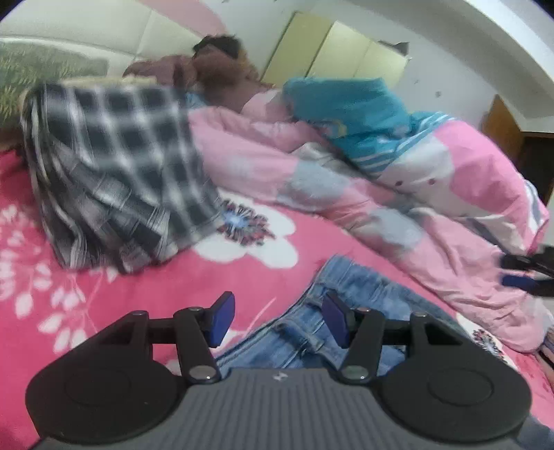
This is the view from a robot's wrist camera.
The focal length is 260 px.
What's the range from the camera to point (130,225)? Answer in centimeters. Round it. 21 centimeters.
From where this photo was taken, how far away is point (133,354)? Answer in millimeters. 62 millimeters.
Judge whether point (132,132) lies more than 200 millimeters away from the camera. Yes.
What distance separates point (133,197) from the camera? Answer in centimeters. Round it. 22 centimeters.
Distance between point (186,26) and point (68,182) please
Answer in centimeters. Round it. 102 centimeters.
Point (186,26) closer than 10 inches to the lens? No.
